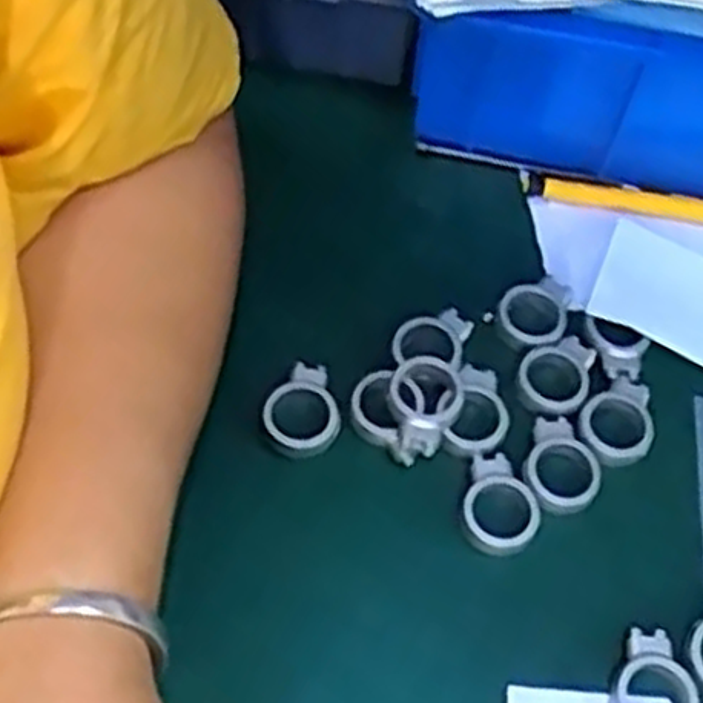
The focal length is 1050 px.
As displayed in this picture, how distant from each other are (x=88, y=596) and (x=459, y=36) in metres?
0.230

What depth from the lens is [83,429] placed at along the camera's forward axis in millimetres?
274

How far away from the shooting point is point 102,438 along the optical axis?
275 millimetres

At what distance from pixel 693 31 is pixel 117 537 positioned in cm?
25.6

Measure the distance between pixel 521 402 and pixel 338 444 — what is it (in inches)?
2.65

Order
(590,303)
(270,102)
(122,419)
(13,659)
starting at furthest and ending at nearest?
(270,102) > (590,303) > (122,419) > (13,659)

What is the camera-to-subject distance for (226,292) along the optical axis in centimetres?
33.8

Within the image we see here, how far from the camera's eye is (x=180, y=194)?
33.5 centimetres

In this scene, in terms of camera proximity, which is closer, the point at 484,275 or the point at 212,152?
the point at 212,152

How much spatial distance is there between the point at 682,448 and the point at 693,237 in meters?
0.096

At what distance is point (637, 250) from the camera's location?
40.4 cm

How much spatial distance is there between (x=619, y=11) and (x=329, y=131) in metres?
0.135

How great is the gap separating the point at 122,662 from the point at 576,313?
222 mm

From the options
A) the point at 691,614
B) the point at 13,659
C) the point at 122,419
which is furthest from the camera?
the point at 691,614

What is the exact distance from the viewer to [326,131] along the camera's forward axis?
0.440m

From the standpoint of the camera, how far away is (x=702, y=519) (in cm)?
36.1

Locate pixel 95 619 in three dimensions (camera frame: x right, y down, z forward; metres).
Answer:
(-0.060, 0.062, 0.251)

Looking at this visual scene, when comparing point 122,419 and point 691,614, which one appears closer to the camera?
point 122,419

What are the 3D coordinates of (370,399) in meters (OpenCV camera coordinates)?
(0.007, 0.017, 0.369)

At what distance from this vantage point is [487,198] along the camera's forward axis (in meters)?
0.435

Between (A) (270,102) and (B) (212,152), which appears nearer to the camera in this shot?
(B) (212,152)

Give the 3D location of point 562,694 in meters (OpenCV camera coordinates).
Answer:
(0.066, 0.107, 0.330)

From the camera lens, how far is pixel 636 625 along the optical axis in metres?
0.339
